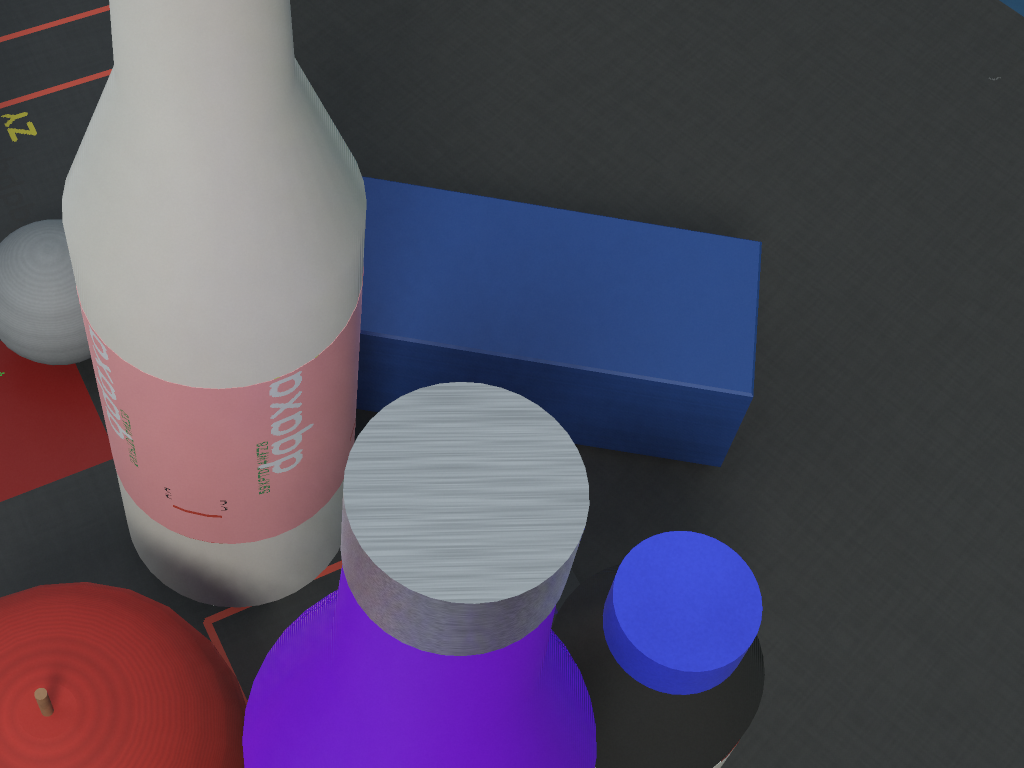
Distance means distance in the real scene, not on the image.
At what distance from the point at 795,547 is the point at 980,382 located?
0.084m

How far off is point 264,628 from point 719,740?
0.456 feet

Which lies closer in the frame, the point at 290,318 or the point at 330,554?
the point at 290,318

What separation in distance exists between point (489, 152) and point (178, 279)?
0.745ft

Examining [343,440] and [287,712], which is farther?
[343,440]

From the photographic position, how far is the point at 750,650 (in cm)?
34.8

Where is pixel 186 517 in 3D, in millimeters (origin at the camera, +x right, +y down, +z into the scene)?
(-77, 31, 391)

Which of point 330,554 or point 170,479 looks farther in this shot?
point 330,554

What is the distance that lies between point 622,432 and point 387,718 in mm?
236

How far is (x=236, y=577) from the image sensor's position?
41.9 cm

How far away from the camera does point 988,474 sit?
1.587ft

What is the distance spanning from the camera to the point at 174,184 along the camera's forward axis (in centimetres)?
29.7

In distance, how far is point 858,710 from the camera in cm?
44.3

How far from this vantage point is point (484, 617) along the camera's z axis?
0.652ft

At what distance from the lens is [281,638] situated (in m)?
0.284

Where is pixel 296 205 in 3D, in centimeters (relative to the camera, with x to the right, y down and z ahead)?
(-4.0, -3.3, 30.9)

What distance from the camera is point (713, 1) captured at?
0.566 metres

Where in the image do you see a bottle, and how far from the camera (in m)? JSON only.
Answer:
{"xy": [668, 652], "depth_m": 0.323}
